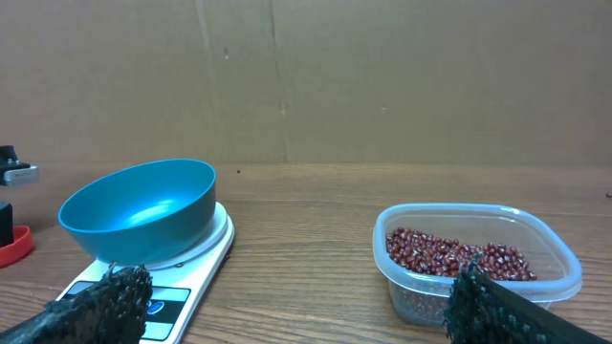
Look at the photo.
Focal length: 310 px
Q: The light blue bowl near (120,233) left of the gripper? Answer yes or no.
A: yes
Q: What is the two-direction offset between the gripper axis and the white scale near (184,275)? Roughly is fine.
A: The sideways and vertical offset from the gripper's axis to the white scale near (184,275) is 13 cm left and 17 cm down.
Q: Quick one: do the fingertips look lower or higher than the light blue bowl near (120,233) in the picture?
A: The fingertips are lower in the picture.
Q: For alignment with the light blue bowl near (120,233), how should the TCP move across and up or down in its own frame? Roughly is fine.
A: It's 17 cm left and 10 cm down in the gripper's frame.
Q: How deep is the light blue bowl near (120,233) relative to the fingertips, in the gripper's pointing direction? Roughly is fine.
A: It's 17 cm.
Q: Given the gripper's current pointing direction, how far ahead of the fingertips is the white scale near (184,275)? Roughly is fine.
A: Close to 19 cm.
